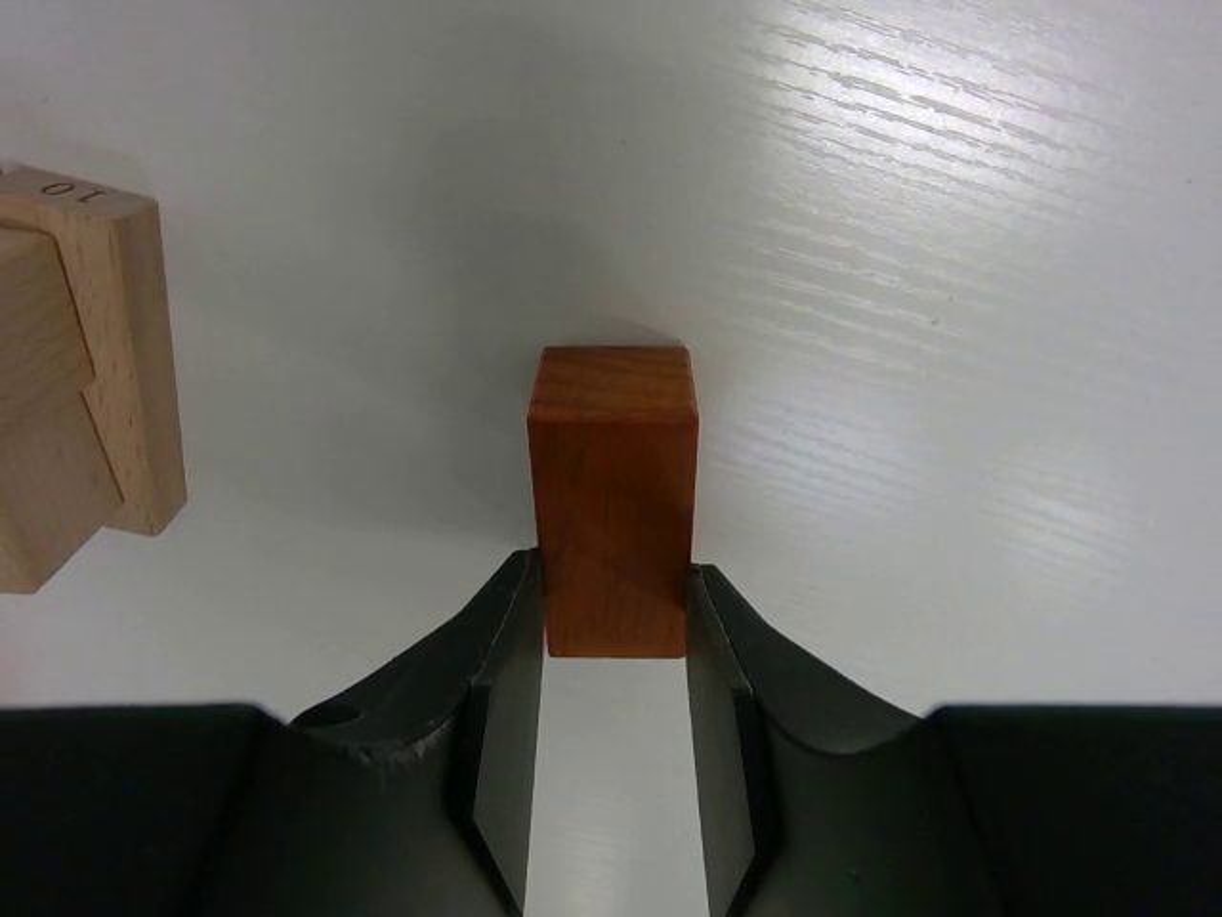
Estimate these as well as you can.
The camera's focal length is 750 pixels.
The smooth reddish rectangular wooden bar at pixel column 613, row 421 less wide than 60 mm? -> yes
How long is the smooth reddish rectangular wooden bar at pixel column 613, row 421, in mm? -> 63
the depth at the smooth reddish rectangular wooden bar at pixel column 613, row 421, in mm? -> 129
